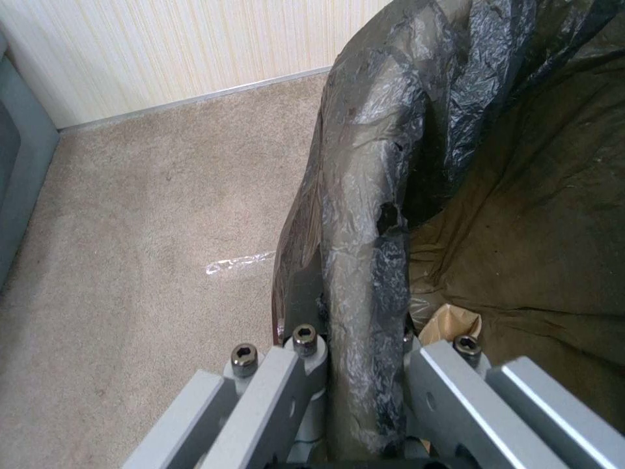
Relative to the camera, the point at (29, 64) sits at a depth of 0.733 m.
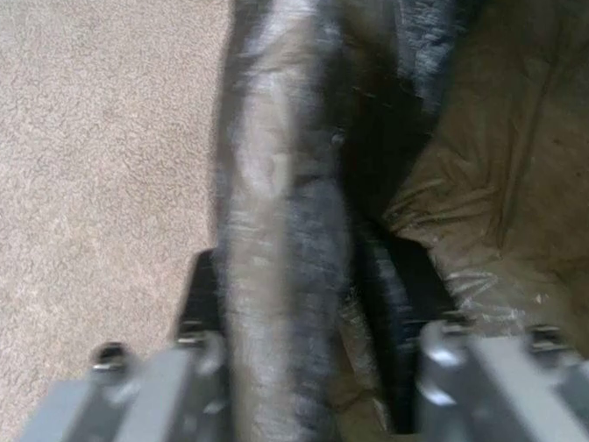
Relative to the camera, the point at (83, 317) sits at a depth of 0.336 m.
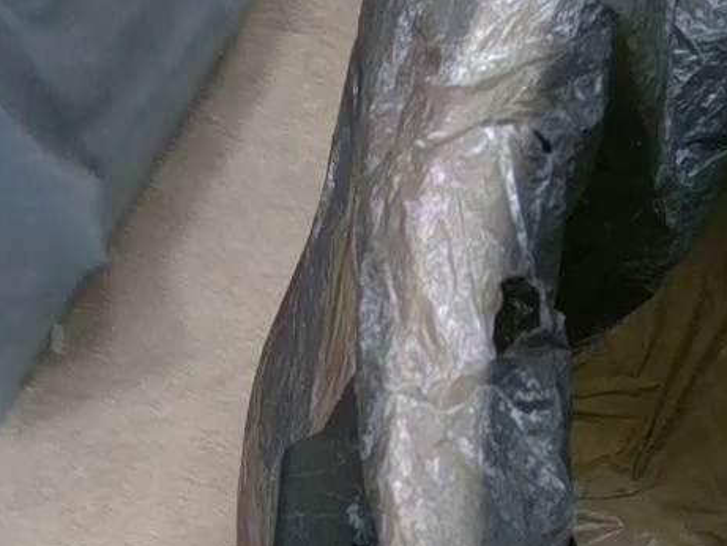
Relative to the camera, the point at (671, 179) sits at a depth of 0.138 m.
